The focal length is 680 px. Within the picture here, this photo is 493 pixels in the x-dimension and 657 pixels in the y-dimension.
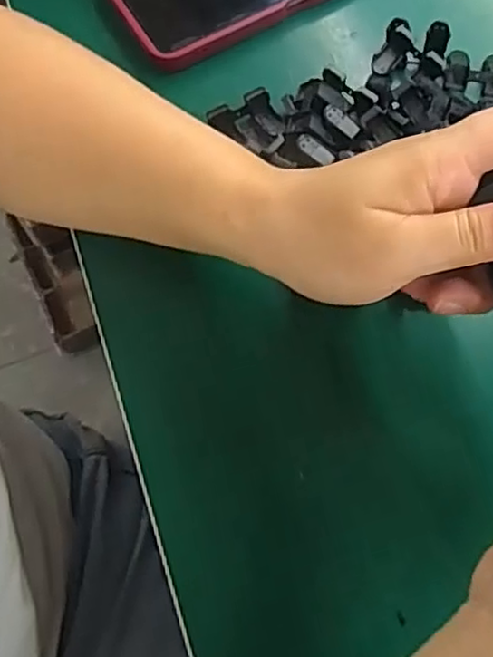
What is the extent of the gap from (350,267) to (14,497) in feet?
0.921

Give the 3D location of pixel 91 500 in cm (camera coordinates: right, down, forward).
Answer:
(-9.7, 10.3, 49.2)

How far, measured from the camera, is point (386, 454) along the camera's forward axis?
1.008 feet

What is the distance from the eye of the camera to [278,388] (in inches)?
12.79

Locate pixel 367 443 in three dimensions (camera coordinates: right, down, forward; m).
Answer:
(0.054, 0.046, 0.310)

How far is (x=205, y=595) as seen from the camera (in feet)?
1.017

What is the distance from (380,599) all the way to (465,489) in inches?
2.14

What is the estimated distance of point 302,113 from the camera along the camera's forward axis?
0.343 metres

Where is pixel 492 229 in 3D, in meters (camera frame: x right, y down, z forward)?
(0.085, -0.035, 0.224)

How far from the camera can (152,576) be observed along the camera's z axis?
18.55 inches

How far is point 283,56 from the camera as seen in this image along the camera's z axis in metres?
0.376

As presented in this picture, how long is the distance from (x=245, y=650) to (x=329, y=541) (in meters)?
0.050

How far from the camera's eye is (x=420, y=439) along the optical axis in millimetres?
309

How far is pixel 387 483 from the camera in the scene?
30.5 cm

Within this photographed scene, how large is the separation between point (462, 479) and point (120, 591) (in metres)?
0.252

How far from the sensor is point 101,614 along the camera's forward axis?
0.464 metres
